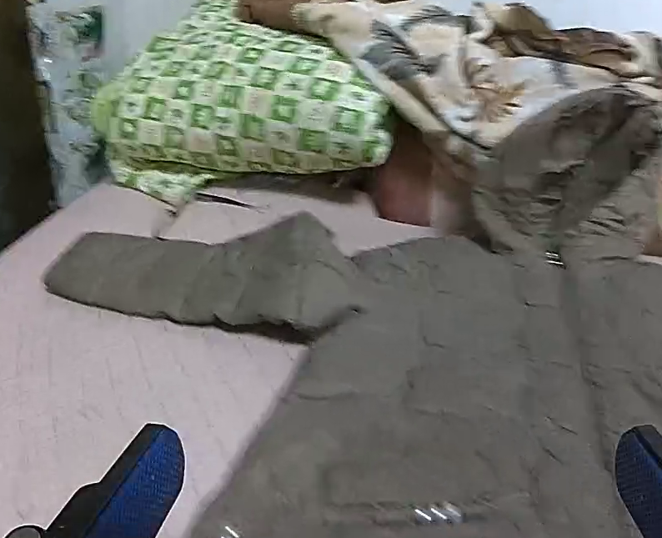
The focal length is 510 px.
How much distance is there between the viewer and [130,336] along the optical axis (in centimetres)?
52.9

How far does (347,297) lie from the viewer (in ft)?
1.662

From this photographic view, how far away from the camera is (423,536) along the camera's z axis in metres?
0.286

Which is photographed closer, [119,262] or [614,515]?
[614,515]

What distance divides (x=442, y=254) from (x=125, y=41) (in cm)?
100.1

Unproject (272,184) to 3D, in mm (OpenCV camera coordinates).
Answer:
(-101, -141, 859)

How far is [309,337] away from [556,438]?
0.855ft

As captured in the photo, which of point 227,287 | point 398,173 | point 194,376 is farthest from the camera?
point 398,173

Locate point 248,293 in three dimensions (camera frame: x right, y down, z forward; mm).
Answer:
(-87, 25, 541)

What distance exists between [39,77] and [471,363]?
1071 mm

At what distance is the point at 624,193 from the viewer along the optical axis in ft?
2.013

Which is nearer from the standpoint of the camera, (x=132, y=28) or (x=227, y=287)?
(x=227, y=287)

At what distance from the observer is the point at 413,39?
801 mm

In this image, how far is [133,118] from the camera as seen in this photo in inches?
31.43

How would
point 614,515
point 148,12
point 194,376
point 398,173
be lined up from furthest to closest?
point 148,12, point 398,173, point 194,376, point 614,515

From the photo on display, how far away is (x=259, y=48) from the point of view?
0.765m

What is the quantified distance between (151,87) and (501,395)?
72.3 centimetres

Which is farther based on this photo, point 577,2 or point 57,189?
point 57,189

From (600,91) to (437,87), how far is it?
238 millimetres

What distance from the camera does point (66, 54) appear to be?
958 millimetres

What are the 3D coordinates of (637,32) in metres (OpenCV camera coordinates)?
(0.554, -0.450, 0.761)

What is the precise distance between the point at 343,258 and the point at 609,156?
0.411m

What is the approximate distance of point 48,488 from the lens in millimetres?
343
